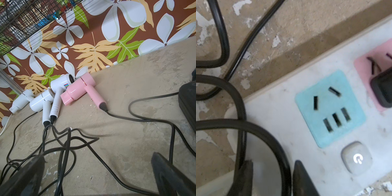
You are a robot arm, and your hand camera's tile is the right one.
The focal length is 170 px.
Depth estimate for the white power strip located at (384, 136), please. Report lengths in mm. 116 millimeters, roughly.
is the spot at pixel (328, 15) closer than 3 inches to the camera No.
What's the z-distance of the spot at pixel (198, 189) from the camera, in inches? Around 5.1 inches.
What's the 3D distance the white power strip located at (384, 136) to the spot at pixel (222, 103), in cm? I get 11.1 centimeters.
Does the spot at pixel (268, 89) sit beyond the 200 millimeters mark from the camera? No.
